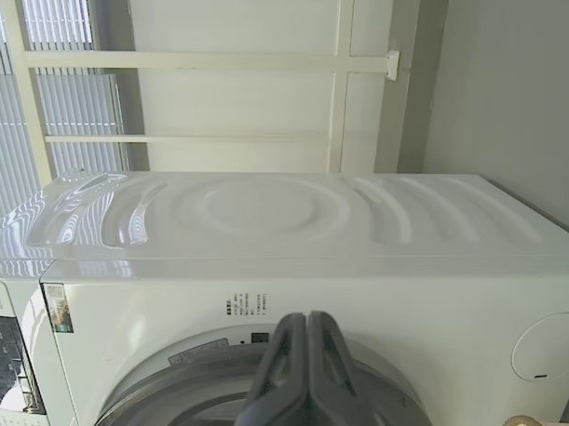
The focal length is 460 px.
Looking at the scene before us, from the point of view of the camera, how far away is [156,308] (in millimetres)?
483

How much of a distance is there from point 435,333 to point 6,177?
1.272 meters

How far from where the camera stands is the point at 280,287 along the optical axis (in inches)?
18.88

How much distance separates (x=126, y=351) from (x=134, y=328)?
0.032 m

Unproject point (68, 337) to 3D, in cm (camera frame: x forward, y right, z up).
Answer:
(49.4, -23.3, -13.4)

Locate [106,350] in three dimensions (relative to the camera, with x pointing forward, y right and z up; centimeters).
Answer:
(50.1, -19.5, -15.1)

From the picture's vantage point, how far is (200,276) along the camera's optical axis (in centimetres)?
47.9

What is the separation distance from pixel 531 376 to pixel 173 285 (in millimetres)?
444

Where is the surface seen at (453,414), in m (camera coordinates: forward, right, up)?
(0.571, 0.217, -0.258)

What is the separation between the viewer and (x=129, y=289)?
1.557ft

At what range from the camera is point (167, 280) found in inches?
18.68

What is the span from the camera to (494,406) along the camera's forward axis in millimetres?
568

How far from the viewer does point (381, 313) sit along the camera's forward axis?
0.497 m

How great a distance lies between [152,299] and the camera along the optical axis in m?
0.480

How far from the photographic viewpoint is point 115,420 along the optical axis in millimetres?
495
